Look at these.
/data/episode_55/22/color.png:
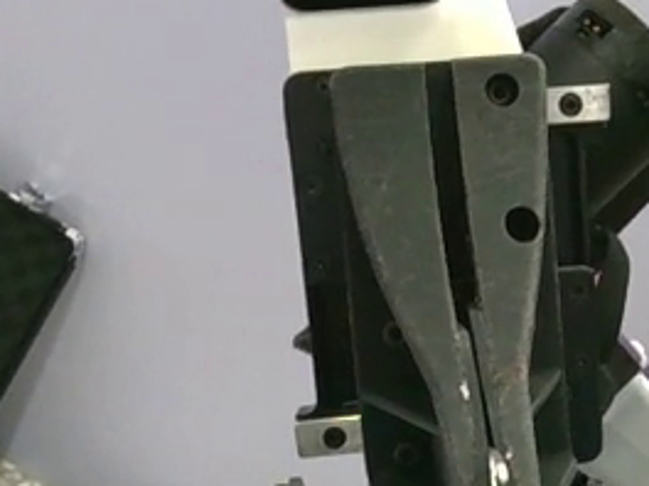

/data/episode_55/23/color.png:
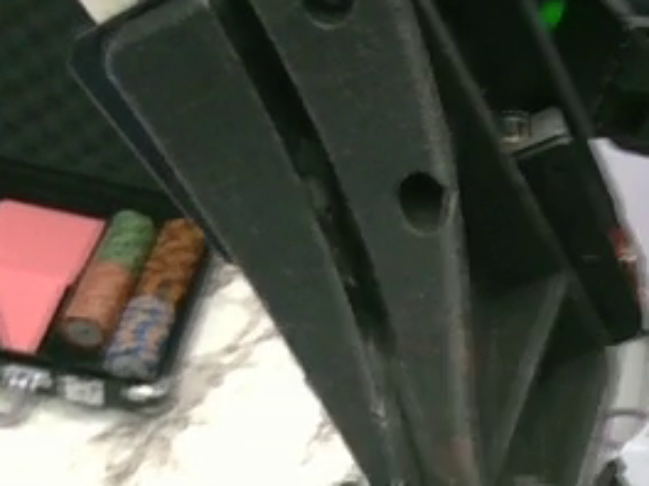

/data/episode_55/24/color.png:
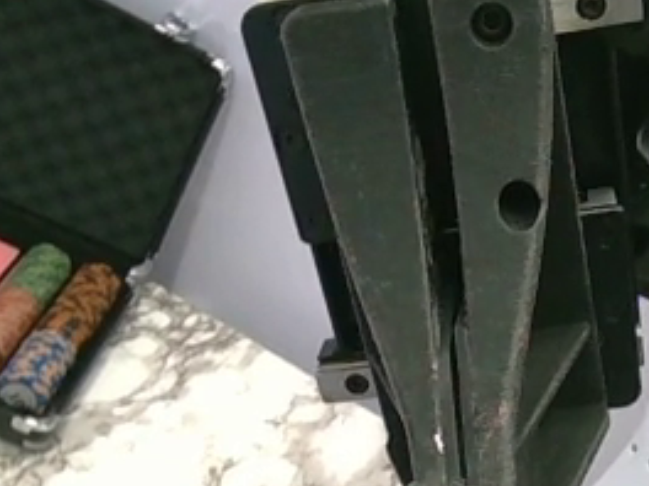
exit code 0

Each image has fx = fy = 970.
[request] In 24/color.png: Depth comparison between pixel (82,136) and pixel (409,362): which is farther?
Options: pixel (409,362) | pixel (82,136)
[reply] pixel (82,136)
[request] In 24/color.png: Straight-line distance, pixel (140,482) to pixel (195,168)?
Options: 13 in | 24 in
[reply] 13 in
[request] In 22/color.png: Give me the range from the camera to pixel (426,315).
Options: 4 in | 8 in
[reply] 8 in
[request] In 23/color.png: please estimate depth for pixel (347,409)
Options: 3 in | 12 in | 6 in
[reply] 6 in
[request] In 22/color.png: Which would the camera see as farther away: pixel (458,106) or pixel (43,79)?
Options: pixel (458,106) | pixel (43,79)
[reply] pixel (43,79)
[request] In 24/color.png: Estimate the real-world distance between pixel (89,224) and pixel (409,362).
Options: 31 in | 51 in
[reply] 31 in
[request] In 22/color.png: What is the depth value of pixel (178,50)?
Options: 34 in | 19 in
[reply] 34 in
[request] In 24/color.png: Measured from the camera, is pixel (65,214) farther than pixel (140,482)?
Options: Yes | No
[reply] Yes
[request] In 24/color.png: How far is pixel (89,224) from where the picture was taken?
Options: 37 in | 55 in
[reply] 37 in
